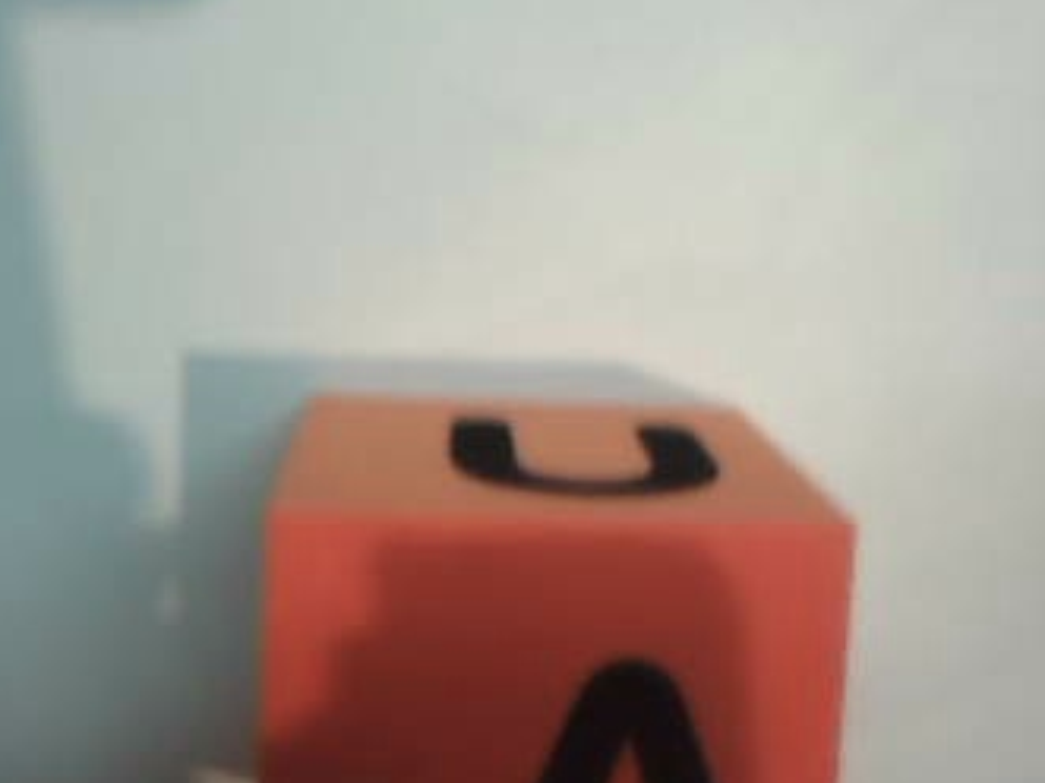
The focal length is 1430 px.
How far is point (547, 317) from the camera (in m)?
0.17
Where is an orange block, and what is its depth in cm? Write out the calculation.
Location: (550, 655)
Opposite edges: (264, 722), (839, 738)
Span in pixels = √((839 - 264)² + (738 - 722)²) = 575 px
Physical span ≈ 5.0 cm
Depth = focal length · physical span / span in pixels = 1430 · 5.0 / 575 = 12.4 cm
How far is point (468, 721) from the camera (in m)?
0.12
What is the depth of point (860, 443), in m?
0.18
